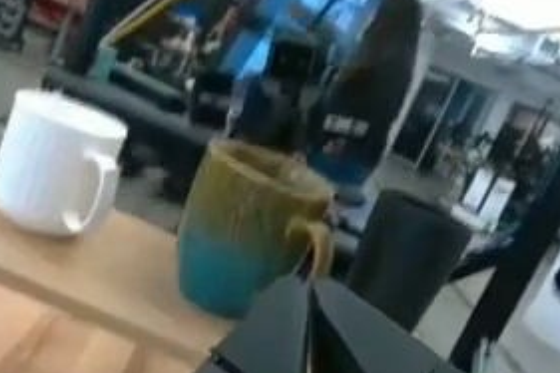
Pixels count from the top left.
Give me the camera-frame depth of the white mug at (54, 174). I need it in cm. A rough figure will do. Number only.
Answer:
47
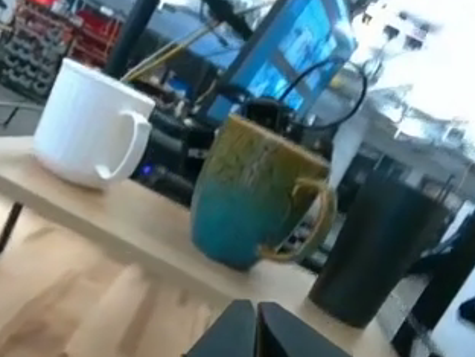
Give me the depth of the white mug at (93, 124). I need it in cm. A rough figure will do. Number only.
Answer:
41
